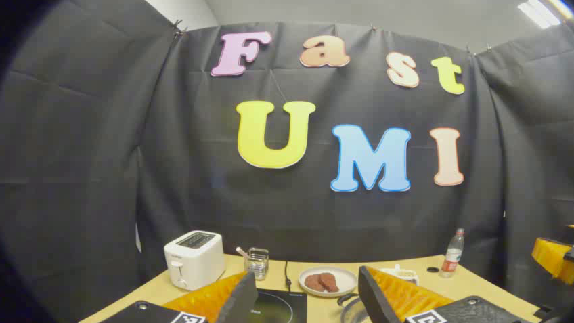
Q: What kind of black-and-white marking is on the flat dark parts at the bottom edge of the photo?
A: They carry square black-and-white fiducial-style markers.
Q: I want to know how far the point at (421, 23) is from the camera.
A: 52.6 inches
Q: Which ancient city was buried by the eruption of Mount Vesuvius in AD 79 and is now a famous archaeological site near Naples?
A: The city was Pompeii.
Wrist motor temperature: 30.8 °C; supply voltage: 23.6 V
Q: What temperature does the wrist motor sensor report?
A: 30.8 °C
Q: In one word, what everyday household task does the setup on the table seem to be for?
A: Cooking
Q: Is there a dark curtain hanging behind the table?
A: Yes, a dark curtain hangs behind the table.
